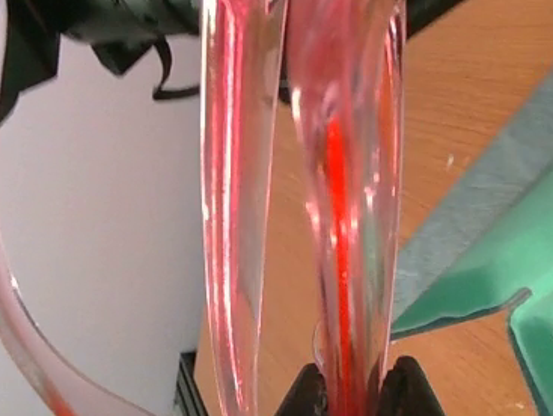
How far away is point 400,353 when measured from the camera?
0.324m

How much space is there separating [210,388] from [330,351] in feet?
2.098

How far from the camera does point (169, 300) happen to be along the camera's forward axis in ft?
2.634

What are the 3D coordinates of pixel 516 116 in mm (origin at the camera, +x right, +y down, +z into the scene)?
(57, -22, 134)

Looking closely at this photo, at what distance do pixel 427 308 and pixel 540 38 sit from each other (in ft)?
0.421

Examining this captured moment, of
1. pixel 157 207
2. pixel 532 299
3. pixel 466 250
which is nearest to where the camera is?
pixel 466 250

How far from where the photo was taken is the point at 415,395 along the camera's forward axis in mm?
78

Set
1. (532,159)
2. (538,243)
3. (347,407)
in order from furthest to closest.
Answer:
1. (538,243)
2. (532,159)
3. (347,407)

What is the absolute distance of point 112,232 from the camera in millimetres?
755

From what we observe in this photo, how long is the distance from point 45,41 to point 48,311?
0.590 meters

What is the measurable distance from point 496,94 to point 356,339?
210 mm

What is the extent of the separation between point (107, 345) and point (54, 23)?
62.2 centimetres

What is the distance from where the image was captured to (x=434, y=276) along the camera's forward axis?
0.166 meters

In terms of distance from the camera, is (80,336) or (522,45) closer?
(522,45)

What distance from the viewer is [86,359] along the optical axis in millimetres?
795

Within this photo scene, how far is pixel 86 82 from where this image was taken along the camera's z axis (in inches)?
27.45

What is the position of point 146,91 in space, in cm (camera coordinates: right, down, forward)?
(-15.2, -13.9, 71.9)

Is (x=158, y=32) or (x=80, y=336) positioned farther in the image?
(x=80, y=336)

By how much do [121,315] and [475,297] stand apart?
2.118ft

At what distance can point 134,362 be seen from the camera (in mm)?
815

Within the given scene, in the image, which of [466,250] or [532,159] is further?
[466,250]

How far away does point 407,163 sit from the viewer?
32.7cm

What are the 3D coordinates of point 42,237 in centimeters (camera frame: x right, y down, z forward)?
(-27.2, 3.4, 73.4)
